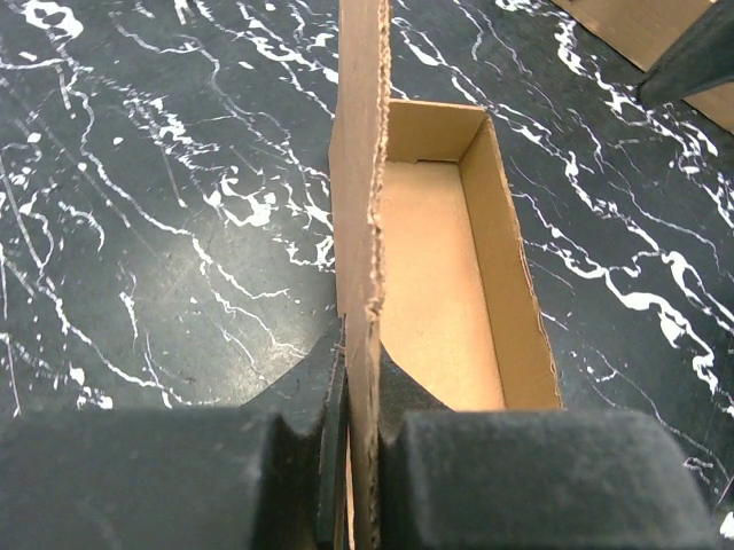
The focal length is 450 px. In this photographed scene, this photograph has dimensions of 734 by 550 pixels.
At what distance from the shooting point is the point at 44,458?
3.1 centimetres

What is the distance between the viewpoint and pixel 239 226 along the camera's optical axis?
275 mm

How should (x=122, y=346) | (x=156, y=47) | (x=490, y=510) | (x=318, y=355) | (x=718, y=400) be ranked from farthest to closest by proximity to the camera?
(x=156, y=47) > (x=718, y=400) > (x=122, y=346) > (x=318, y=355) > (x=490, y=510)

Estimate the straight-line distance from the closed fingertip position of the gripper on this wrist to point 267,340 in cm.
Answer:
11.8

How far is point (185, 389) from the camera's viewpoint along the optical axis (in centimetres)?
24.0

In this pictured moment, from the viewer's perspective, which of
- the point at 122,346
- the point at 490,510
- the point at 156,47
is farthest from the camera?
the point at 156,47

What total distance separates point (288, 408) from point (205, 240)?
211 millimetres

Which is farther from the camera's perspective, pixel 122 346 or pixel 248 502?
pixel 122 346

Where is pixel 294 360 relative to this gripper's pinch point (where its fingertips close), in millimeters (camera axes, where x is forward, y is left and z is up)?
(104, 34, -27)

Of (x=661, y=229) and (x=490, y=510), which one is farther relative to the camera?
(x=661, y=229)

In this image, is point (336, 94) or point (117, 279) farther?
point (336, 94)

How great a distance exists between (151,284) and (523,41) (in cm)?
33.7

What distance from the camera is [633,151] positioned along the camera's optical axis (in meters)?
0.34

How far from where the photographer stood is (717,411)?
0.921ft

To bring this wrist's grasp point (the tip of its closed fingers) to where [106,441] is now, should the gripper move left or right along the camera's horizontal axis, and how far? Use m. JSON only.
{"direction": "left", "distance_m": 0.016}

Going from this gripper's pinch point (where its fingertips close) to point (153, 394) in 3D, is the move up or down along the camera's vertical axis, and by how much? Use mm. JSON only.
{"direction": "down", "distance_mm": 43}

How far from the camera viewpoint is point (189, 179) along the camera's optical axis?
0.922ft

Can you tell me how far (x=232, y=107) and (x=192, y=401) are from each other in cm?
19.2

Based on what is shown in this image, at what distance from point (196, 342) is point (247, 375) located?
0.111ft

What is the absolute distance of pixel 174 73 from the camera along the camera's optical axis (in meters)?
0.30

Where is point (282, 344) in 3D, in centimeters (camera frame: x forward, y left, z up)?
(25.6, 4.3, -3.8)

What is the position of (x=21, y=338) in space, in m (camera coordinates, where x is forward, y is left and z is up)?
(0.237, 0.180, -0.032)

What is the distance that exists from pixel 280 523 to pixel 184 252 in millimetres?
244

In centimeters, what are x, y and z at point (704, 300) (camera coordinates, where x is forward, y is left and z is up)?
(30.6, -23.9, -1.6)

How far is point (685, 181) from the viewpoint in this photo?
33.9 centimetres

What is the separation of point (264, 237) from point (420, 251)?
9.6cm

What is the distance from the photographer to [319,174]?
0.29 meters
